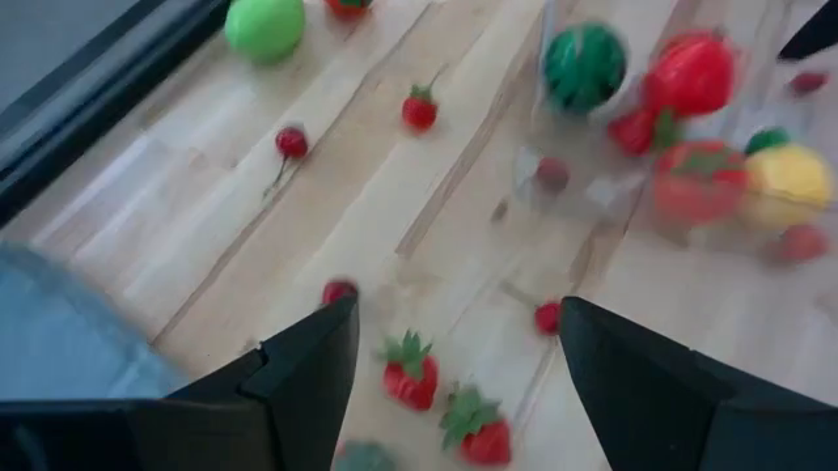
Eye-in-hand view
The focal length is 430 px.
How far is the red cherry at (342, 287) displaced sideways from the gripper fingers? A rough figure will do. Tell me briefly.
Roughly 6 cm left for the red cherry at (342, 287).
How far is the grey cloth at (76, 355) displaced sideways from the gripper fingers? A rough figure will do. Tell me briefly.
Roughly 21 cm left for the grey cloth.
Relative move from jaws to the strawberry at (411, 372)? A rough figure will do. Tell me briefly.
You'd move 2 cm left, 9 cm down and 10 cm forward.
